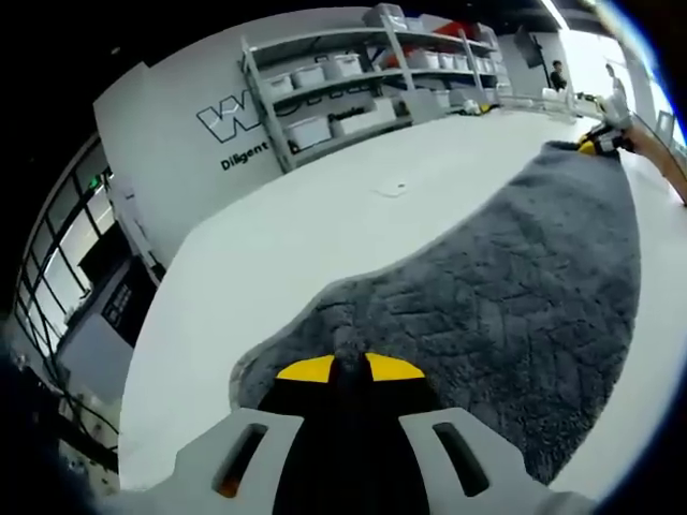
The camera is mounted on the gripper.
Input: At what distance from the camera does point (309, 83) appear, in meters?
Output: Approximately 1.641 m.
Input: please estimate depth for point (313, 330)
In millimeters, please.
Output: Maybe 145 mm.
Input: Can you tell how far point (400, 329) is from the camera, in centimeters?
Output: 13.0 cm, roughly.
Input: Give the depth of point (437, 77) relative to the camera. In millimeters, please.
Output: Its depth is about 2637 mm.
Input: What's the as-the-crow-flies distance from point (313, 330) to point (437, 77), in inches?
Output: ~162.4 in
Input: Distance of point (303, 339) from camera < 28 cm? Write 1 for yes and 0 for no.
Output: 1
